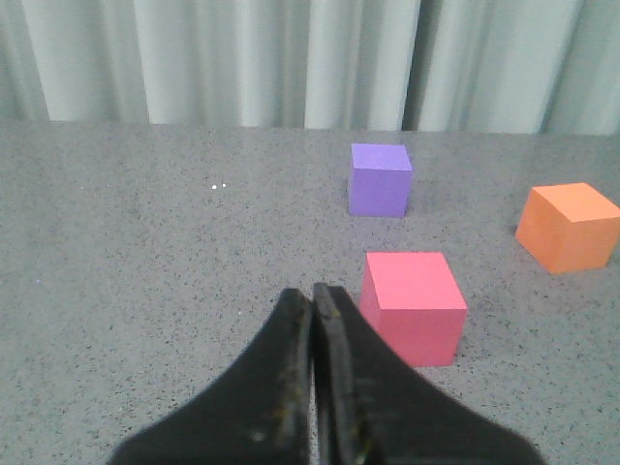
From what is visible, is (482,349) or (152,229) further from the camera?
(152,229)

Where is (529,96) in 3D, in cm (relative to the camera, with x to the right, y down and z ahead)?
(32.2, -16.9, 70.5)

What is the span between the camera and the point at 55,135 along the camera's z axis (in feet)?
2.171

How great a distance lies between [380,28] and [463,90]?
16.5 cm

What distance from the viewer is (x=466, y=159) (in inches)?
25.31

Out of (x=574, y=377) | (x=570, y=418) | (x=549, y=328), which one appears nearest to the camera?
(x=570, y=418)

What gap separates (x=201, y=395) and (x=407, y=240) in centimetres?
42.9

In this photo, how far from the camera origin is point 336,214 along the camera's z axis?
0.520 metres

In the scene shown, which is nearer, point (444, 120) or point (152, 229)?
point (152, 229)

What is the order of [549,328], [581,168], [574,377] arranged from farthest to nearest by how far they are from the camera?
[581,168]
[549,328]
[574,377]

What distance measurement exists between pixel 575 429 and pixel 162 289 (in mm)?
329

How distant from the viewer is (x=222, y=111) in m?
0.729

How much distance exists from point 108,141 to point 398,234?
417 mm

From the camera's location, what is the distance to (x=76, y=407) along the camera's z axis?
0.318 meters

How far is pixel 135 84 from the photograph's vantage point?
0.704 m

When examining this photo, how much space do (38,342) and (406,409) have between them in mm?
374

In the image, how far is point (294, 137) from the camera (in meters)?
0.687

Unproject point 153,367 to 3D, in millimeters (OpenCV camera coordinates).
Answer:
(-114, 113, 346)

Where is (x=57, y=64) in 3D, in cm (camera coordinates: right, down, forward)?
(-34.9, -20.2, 66.1)

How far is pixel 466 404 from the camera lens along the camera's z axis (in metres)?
0.331

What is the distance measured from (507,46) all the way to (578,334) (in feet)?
1.481

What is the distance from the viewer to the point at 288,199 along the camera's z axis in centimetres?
54.3

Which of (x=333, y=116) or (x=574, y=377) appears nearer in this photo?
(x=574, y=377)
